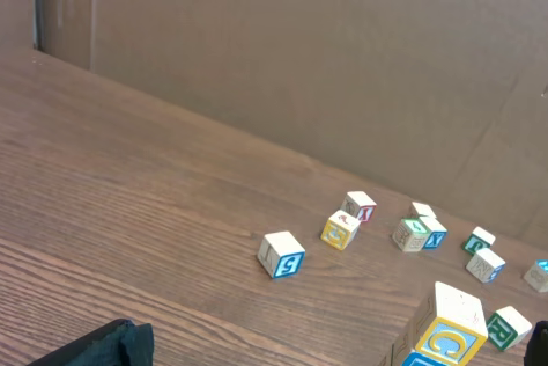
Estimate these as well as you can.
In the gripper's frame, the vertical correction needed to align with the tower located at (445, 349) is 88 mm down.
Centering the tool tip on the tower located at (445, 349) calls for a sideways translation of 67 mm to the right.
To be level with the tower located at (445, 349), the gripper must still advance 81 mm.
